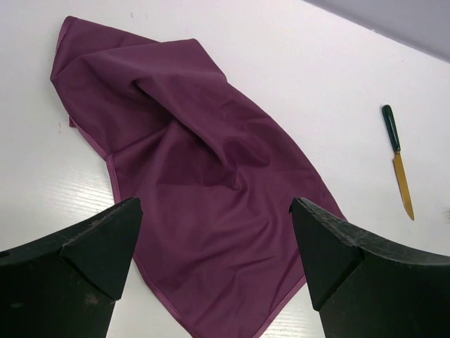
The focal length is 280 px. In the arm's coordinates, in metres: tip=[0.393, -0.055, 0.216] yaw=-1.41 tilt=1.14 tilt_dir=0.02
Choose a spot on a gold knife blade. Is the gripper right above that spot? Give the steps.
Gold knife blade: pixel (397, 161)
Where the gripper would land: (176, 222)
Error right in the image: about 0.363 m
Error up in the image: about 0.099 m
Image right, in the arm's axes = (cos(yaw), sin(yaw)) = (cos(-1.41), sin(-1.41)) = (0.160, -0.987)
Image up, in the arm's axes = (-sin(yaw), cos(yaw)) = (0.987, 0.160)
Move = error right * image right + error up * image up = 0.363 * (0.160, -0.987) + 0.099 * (0.987, 0.160) = (0.156, -0.342) m
Goal = tip + move = (0.393, -0.055) + (0.156, -0.342) = (0.549, -0.397) m
Distance to move = sqrt(0.156^2 + (-0.342)^2) = 0.376 m
Lined up (within 0.02 m)? 0.376 >= 0.02, so no
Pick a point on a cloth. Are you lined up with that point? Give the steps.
Cloth: pixel (216, 174)
Where the gripper would land: (176, 222)
Error right in the image: about 0.046 m
Error up in the image: about 0.058 m
Image right, in the arm's axes = (cos(yaw), sin(yaw)) = (cos(-1.41), sin(-1.41)) = (0.160, -0.987)
Image up, in the arm's axes = (-sin(yaw), cos(yaw)) = (0.987, 0.160)
Move = error right * image right + error up * image up = 0.046 * (0.160, -0.987) + 0.058 * (0.987, 0.160) = (0.065, -0.036) m
Goal = tip + move = (0.393, -0.055) + (0.065, -0.036) = (0.458, -0.091) m
Distance to move = sqrt(0.065^2 + (-0.036)^2) = 0.074 m
Lined up (within 0.02 m)? 0.074 >= 0.02, so no
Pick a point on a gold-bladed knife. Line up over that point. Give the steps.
Gold-bladed knife: pixel (388, 115)
Where the gripper would land: (176, 222)
Error right in the image: about 0.347 m
Error up in the image: about 0.176 m
Image right, in the arm's axes = (cos(yaw), sin(yaw)) = (cos(-1.41), sin(-1.41)) = (0.160, -0.987)
Image up, in the arm's axes = (-sin(yaw), cos(yaw)) = (0.987, 0.160)
Move = error right * image right + error up * image up = 0.347 * (0.160, -0.987) + 0.176 * (0.987, 0.160) = (0.229, -0.314) m
Goal = tip + move = (0.393, -0.055) + (0.229, -0.314) = (0.622, -0.369) m
Distance to move = sqrt(0.229^2 + (-0.314)^2) = 0.389 m
Lined up already (within 0.02 m)? 0.389 >= 0.02, so no
